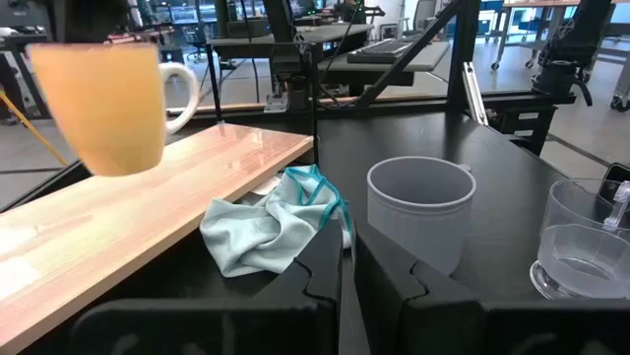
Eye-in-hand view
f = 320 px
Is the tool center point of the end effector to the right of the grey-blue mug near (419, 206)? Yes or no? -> No.
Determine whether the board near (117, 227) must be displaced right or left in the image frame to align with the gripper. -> Right.
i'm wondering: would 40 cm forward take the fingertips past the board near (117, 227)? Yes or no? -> Yes.
